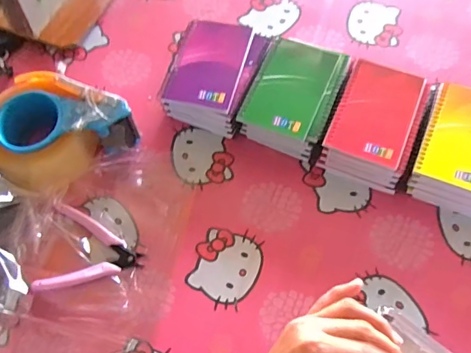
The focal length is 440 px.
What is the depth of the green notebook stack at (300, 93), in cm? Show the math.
Endpoints: (314, 46), (270, 148)
Physical span ≈ 13.5 cm
Span in pixels = sqrt((314 - 270)^2 + (148 - 46)^2) = 111 px
Distance = focal length * physical span / span in pixels = 440 * 13.5 / 111 = 53.5 cm
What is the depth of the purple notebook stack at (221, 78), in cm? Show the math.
Endpoints: (233, 25), (192, 126)
Physical span ≈ 13.8 cm
Span in pixels = sqrt((233 - 192)^2 + (126 - 25)^2) = 109 px
Distance = focal length * physical span / span in pixels = 440 * 13.8 / 109 = 55.7 cm
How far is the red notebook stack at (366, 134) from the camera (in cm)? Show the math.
Endpoints: (393, 69), (355, 181)
Physical span ≈ 14.0 cm
Span in pixels = sqrt((393 - 355)^2 + (181 - 69)^2) = 118 px
Distance = focal length * physical span / span in pixels = 440 * 14.0 / 118 = 52.2 cm
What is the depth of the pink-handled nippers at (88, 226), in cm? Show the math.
Endpoints: (30, 290), (142, 255)
Physical span ≈ 12.9 cm
Span in pixels = sqrt((142 - 30)^2 + (290 - 255)^2) = 117 px
Distance = focal length * physical span / span in pixels = 440 * 12.9 / 117 = 48.5 cm
